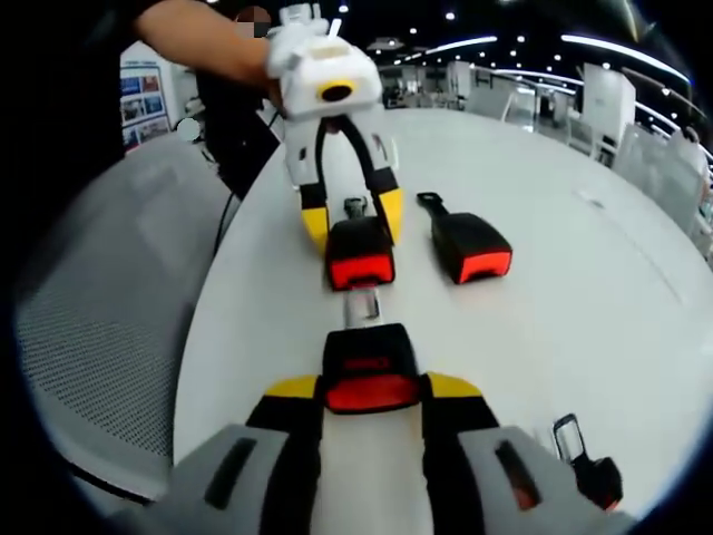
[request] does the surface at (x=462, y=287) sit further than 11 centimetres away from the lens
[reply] Yes
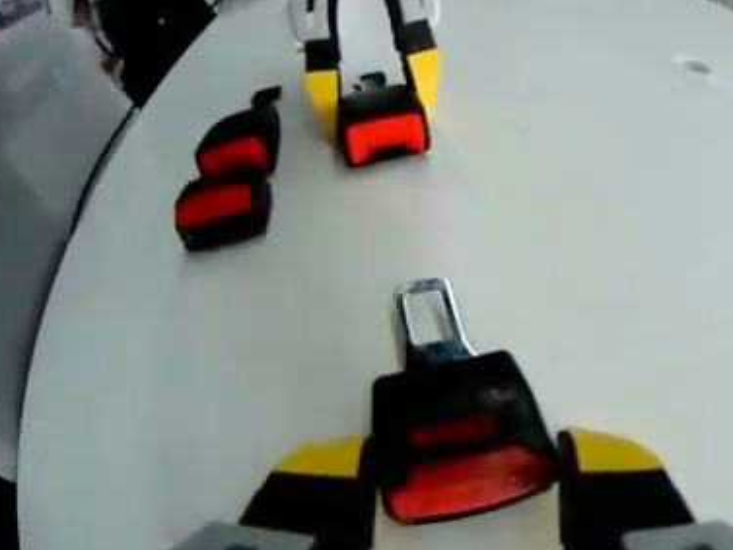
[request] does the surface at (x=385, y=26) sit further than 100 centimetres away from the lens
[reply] No
